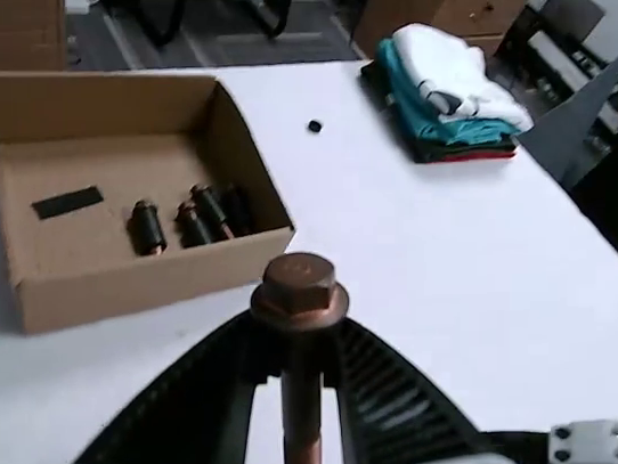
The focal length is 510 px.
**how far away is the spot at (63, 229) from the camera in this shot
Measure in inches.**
15.9 inches

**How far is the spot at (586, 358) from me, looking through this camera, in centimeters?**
50.3 centimeters

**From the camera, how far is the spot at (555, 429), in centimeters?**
19.6 centimeters

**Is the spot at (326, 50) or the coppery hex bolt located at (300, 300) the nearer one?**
the coppery hex bolt located at (300, 300)

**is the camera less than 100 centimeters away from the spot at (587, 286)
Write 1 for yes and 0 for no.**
1

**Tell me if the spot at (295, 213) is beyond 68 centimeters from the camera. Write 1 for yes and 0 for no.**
0

